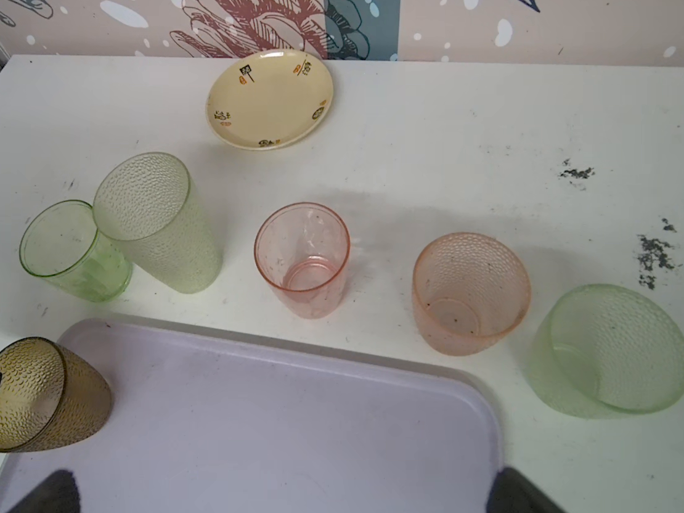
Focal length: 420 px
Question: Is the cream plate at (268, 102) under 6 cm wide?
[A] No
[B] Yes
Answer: A

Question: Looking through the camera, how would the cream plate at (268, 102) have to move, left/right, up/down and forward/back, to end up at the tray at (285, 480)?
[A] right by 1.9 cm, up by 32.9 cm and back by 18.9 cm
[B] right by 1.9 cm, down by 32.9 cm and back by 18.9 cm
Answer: B

